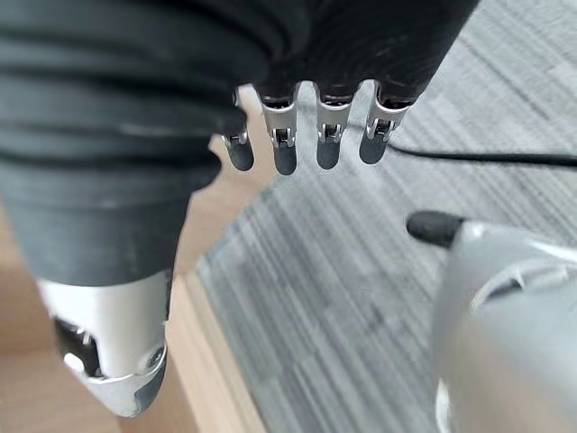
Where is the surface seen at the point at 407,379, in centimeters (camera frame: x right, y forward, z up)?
(26.0, 56.0, -29.4)

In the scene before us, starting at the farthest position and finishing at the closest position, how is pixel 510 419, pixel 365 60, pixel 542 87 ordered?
pixel 542 87, pixel 510 419, pixel 365 60

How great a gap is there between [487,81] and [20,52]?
0.79m

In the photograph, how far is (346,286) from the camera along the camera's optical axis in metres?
0.63

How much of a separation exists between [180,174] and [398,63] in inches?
2.53

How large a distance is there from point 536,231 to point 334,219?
0.37 m

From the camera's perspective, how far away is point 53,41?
0.153 feet

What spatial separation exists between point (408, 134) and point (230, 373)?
674 mm

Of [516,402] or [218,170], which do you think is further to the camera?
[516,402]

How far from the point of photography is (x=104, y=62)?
5.0 centimetres

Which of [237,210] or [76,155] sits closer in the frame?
[76,155]

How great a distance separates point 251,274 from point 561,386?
61.0 centimetres

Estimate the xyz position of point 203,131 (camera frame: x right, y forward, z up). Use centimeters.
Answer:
(-1.7, 6.9, 2.4)

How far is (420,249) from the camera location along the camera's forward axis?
589 mm

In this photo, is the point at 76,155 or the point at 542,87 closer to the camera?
the point at 76,155

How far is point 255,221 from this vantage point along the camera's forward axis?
0.75 meters

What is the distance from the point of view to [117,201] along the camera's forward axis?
63 mm

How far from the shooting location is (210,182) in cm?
7.8

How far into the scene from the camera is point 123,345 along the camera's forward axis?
87 millimetres

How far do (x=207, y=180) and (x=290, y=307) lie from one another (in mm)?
630

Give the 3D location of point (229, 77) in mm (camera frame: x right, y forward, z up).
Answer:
(-11, 67, 36)

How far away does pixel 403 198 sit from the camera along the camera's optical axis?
24.27 inches

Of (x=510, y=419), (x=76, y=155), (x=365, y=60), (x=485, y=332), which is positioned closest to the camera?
(x=76, y=155)
